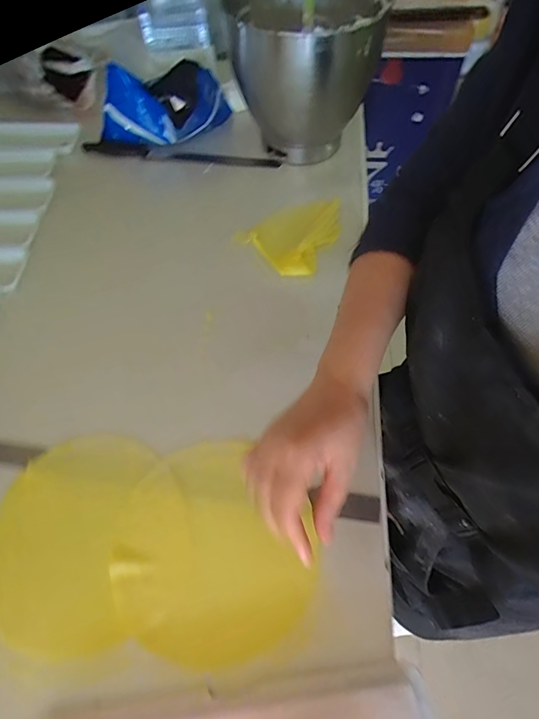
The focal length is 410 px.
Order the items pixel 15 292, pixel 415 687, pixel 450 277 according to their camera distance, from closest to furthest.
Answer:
1. pixel 450 277
2. pixel 415 687
3. pixel 15 292

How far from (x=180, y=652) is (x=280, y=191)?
0.682 m

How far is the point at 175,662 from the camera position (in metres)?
0.365

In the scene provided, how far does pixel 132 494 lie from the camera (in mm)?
434

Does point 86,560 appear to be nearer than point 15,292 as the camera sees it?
Yes

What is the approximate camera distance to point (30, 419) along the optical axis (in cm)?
60.6

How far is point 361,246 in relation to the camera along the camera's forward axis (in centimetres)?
40.7

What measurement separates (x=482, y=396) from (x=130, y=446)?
355 mm

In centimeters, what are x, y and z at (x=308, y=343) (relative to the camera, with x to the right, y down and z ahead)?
(6.1, -2.4, 63.4)

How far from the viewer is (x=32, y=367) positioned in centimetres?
58.6

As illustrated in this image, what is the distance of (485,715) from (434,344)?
4.130 feet

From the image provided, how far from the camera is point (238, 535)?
420 millimetres

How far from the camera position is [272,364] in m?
0.628

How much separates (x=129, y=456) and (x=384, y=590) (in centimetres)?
29.3

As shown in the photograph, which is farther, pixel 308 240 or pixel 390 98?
pixel 390 98

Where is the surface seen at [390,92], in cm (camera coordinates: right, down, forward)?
(36.0, -79.7, 122.2)

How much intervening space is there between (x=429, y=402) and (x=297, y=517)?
13.7 cm

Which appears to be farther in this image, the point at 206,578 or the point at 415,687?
the point at 206,578

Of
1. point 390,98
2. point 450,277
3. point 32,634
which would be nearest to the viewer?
point 450,277

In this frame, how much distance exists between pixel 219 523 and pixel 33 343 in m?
0.374

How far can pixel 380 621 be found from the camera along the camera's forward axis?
1.248ft

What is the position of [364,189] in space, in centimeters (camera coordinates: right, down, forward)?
(15.8, -28.3, 68.3)

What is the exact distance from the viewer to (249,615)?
38.8 cm
